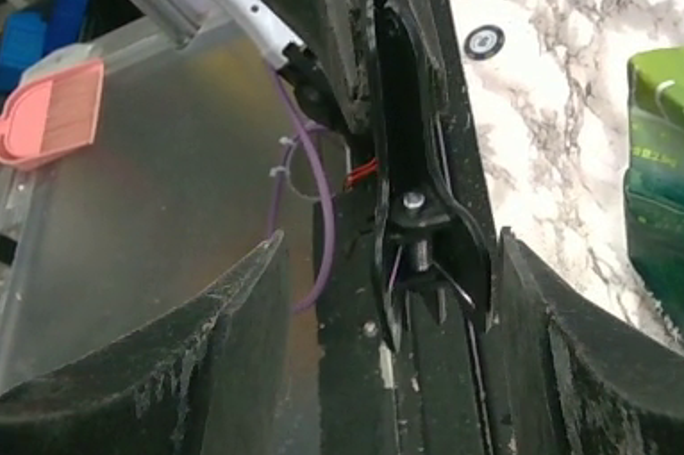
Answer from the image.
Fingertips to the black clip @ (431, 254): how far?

0.009 m

